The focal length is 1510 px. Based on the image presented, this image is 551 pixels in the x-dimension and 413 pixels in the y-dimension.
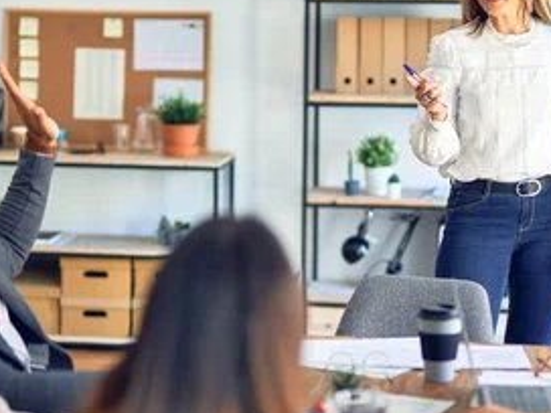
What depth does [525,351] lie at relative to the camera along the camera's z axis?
294 cm

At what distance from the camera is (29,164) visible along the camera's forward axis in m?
3.38

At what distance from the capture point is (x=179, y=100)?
18.9ft

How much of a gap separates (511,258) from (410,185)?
6.22 feet

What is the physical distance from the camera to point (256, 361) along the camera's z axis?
4.63ft

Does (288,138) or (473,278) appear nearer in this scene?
(473,278)

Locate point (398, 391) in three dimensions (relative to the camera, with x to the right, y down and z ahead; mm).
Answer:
(214, 324, 2625)

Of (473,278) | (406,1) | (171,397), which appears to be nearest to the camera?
(171,397)

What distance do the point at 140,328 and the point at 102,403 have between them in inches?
4.1

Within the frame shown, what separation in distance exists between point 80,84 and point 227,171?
676mm

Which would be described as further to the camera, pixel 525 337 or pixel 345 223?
pixel 345 223

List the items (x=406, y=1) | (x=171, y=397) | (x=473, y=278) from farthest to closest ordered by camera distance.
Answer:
1. (x=406, y=1)
2. (x=473, y=278)
3. (x=171, y=397)

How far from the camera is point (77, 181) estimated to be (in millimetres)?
6047

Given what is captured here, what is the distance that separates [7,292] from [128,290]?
104 inches

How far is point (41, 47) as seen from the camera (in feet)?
19.6

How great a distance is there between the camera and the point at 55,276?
19.2 ft

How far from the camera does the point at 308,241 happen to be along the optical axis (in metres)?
5.98

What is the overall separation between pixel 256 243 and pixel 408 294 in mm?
2027

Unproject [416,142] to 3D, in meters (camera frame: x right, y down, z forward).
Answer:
(0.36, -0.16, 3.82)

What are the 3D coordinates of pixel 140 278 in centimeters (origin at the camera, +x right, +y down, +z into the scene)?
(-51, 27, 569)

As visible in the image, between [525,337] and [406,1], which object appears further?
[406,1]

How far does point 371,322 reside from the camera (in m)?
3.44

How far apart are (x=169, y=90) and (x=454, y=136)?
2.31m
